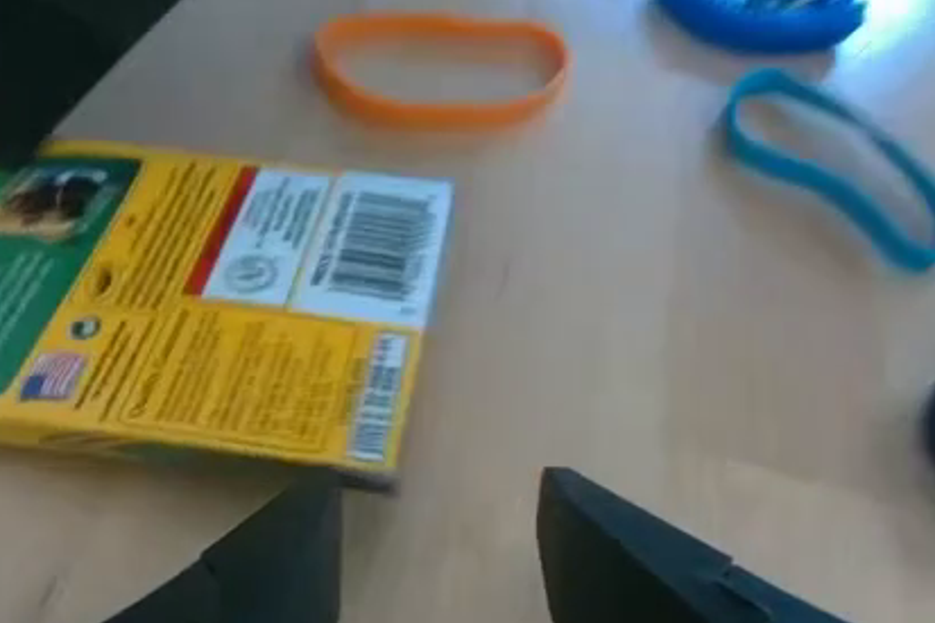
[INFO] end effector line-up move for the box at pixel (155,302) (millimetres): 49 left, 22 up
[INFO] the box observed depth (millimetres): 132
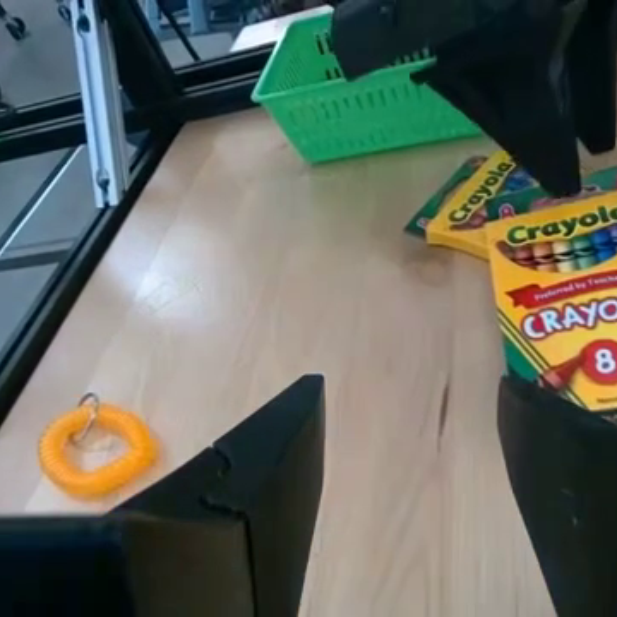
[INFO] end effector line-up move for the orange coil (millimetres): 131 left, 99 down
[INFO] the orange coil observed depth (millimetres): 235
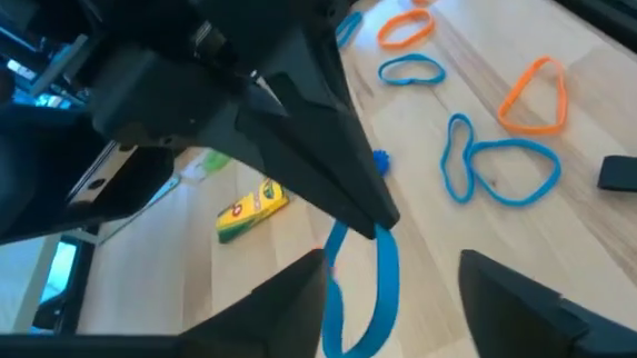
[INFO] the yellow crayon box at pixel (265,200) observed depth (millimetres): 380
